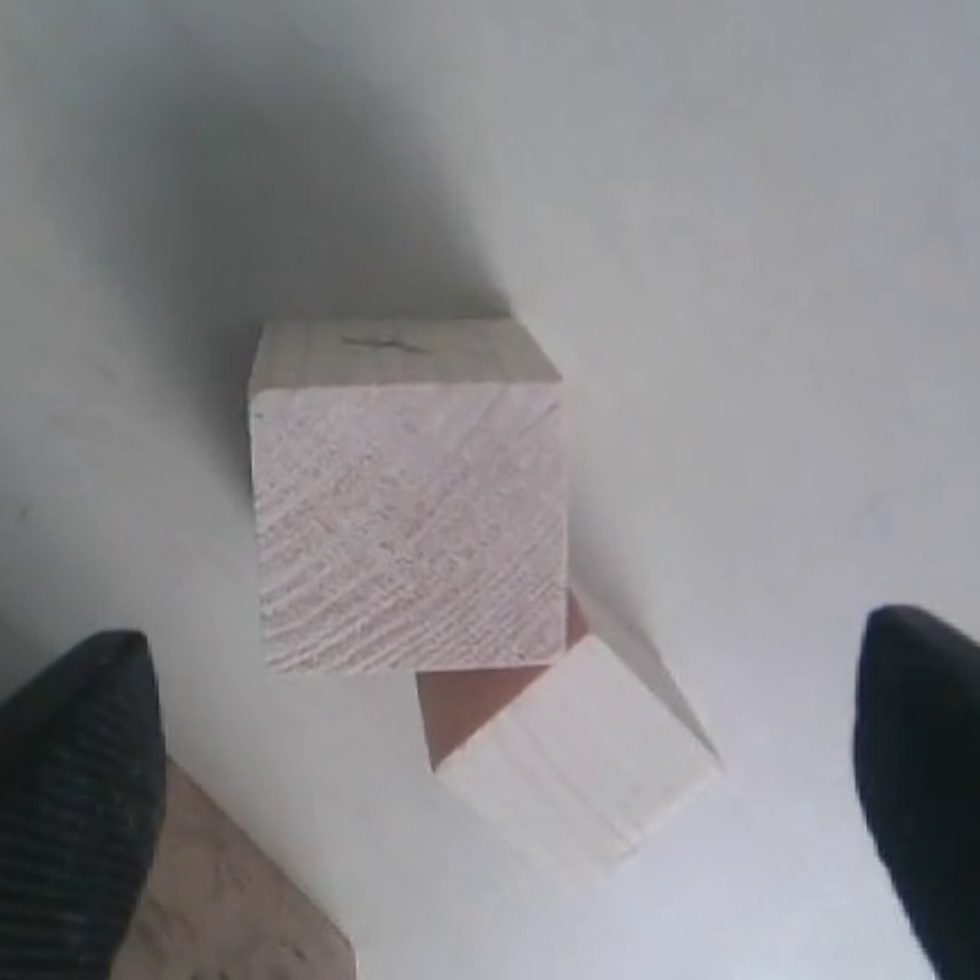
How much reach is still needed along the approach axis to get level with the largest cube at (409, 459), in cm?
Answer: 5.8 cm from the fingertips.
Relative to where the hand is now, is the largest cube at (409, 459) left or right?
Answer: Left, judging by the image.
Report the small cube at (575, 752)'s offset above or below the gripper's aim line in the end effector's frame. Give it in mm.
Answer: The gripper should go 59 mm down.
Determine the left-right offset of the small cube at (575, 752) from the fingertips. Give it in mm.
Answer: 15 mm right or so.
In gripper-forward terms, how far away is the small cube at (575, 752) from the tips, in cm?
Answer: Roughly 6.7 cm.
